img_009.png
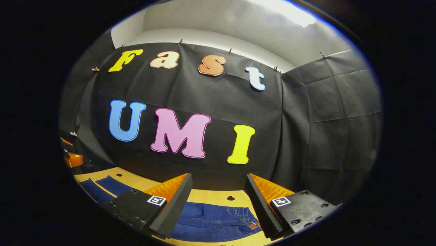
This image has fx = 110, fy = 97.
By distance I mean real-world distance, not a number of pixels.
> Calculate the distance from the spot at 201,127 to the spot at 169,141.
223 mm
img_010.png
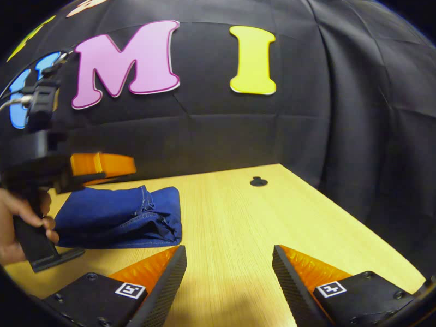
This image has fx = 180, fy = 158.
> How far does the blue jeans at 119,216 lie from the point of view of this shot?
293 mm
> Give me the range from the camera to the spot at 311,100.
569 mm
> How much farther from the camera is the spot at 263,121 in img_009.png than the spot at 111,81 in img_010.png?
375 mm
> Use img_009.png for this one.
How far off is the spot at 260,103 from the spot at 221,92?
323 mm
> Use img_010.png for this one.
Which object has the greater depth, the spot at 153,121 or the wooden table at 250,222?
The spot at 153,121
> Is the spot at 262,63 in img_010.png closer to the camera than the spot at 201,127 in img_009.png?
Yes
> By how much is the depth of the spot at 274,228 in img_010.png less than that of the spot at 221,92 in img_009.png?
399 mm
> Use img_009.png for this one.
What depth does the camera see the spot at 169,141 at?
603 mm
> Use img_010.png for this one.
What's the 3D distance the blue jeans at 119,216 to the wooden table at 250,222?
267 mm
